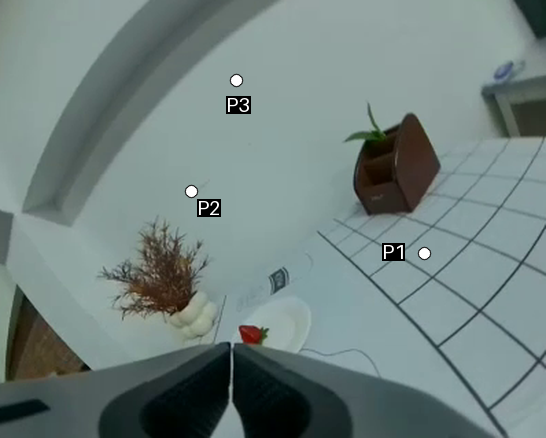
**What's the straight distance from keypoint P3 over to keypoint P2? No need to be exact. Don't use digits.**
three hundred thirty-eight millimetres

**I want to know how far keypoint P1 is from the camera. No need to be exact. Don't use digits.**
two hundred thirty-five millimetres

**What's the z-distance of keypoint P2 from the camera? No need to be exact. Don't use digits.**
five hundred seventy-six millimetres

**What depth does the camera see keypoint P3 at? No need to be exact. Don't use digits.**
five hundred seven millimetres

